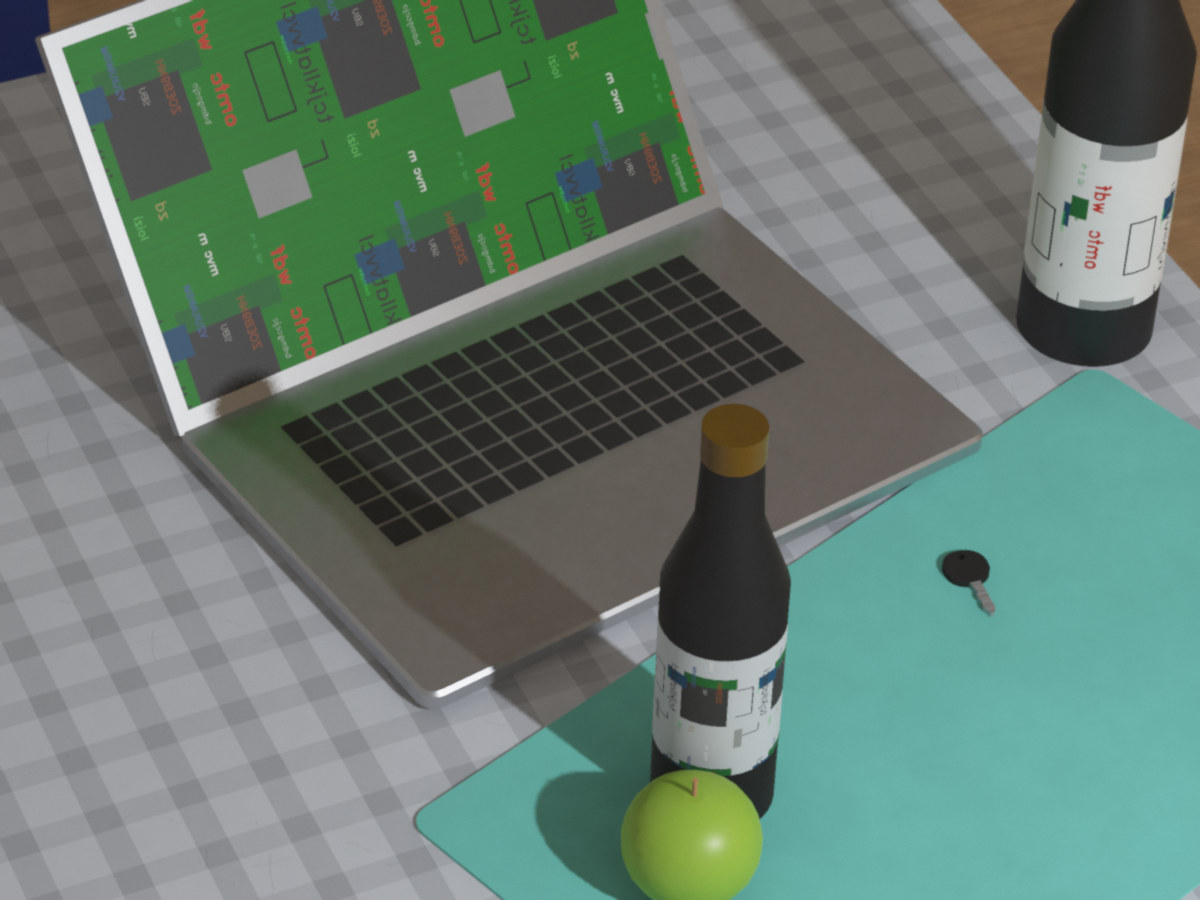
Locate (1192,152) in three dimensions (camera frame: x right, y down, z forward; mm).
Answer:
(581, -292, 3667)

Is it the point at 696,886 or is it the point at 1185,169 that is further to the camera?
the point at 1185,169

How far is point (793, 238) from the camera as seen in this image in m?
2.12

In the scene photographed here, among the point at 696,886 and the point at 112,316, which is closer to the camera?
the point at 696,886

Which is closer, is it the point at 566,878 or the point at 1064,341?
the point at 566,878

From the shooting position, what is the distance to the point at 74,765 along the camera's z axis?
180.1 cm

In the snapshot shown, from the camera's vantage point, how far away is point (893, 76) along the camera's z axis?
2246 mm

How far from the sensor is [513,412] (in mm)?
1982

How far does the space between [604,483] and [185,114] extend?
11.53 inches

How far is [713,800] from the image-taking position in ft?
5.61

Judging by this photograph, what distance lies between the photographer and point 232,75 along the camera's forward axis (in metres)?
1.97

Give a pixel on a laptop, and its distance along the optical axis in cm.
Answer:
(463,308), 204.4 cm

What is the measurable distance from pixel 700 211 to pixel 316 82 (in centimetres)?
24.9

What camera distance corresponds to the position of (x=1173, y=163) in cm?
197.3

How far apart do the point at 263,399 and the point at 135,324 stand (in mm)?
81

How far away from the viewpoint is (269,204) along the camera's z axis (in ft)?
6.51

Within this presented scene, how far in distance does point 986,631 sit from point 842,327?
9.19 inches

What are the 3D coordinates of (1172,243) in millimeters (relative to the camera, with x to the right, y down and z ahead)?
(545, -197, 3557)
